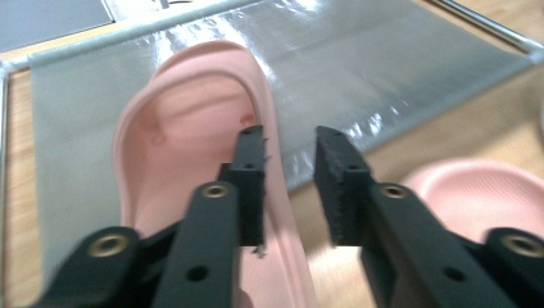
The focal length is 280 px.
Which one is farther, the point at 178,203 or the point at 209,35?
the point at 209,35

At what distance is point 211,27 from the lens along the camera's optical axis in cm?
31.7

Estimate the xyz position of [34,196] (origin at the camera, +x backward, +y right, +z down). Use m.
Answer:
(-0.197, -0.169, 0.030)

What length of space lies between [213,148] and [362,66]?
0.17m

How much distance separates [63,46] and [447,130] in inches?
15.39

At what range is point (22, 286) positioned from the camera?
0.16 m

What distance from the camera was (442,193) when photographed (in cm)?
15.6

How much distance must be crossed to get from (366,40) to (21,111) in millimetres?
339

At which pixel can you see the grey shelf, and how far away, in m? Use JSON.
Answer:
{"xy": [386, 77], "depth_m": 0.261}

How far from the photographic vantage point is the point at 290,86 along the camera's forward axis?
257 millimetres

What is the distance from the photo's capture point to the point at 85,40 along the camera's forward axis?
0.31m

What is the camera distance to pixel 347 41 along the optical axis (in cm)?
29.5

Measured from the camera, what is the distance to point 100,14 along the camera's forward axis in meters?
1.35

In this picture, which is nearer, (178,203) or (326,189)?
(326,189)

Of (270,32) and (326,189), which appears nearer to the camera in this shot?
(326,189)

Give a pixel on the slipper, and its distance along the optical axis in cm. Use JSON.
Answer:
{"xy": [194, 146], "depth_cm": 19.3}

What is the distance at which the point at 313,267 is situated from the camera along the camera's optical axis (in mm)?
166

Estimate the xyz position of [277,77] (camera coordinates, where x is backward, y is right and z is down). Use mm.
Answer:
(-264, 5, -73)

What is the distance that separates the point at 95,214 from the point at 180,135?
0.08 metres
